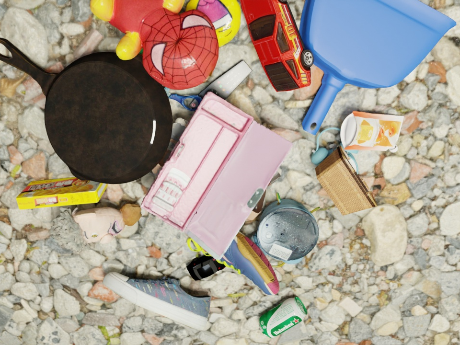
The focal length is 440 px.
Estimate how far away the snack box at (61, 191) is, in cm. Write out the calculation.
Edge pixels: (16, 197), (106, 188)
Physical size ≈ 16.9 cm
Size in the image = √((106 - 16)² + (197 - 188)²) = 90 px
Depth = focal length × physical size / size in the image = 440 × 16.9 / 90 = 82.6 cm
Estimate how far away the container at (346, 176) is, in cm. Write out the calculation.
Edge pixels: (337, 146), (375, 206)
Physical size ≈ 12.5 cm
Size in the image = √((375 - 337)² + (206 - 146)²) = 71 px
Depth = focal length × physical size / size in the image = 440 × 12.5 / 71 = 77.5 cm
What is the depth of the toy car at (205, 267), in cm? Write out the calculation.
Edge pixels: (194, 279), (223, 264)
Physical size ≈ 6.9 cm
Size in the image = √((223 - 194)² + (279 - 264)²) = 33 px
Depth = focal length × physical size / size in the image = 440 × 6.9 / 33 = 92.0 cm
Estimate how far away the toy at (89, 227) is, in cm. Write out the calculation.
Edge pixels: (50, 229), (137, 222)
Physical size ≈ 16.8 cm
Size in the image = √((137 - 50)² + (229 - 222)²) = 87 px
Depth = focal length × physical size / size in the image = 440 × 16.8 / 87 = 85.0 cm
